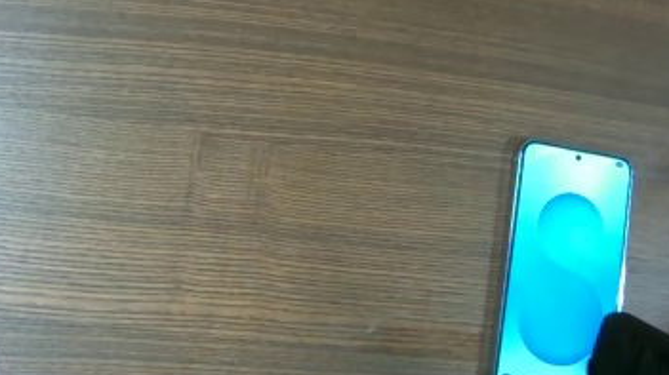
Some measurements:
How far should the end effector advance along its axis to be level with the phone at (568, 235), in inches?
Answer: 8.4 in.
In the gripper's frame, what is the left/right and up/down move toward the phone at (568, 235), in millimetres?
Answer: 153 mm to the right; 133 mm down.
